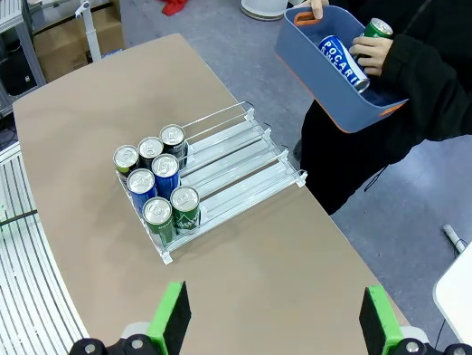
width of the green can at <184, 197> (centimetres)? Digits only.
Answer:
4.7
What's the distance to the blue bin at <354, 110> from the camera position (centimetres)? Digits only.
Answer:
59.9
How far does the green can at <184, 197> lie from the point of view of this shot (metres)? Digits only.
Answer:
0.565
